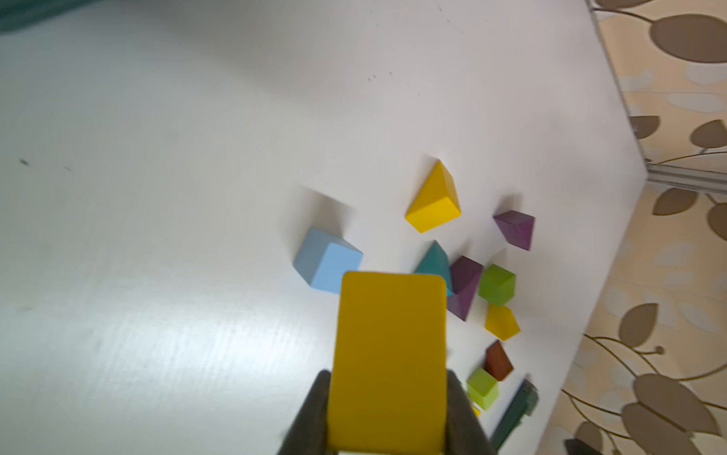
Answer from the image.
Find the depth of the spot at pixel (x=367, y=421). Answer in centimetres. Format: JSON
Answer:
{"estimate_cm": 7.3}
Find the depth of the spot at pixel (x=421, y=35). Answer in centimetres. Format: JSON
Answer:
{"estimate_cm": 21.5}
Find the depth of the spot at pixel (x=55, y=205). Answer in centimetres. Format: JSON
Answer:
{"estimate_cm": 14.2}
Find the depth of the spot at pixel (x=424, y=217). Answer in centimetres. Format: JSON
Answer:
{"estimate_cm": 25.5}
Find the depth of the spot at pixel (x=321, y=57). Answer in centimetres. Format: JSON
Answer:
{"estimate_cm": 18.2}
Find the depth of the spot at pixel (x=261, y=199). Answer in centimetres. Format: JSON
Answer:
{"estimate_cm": 18.9}
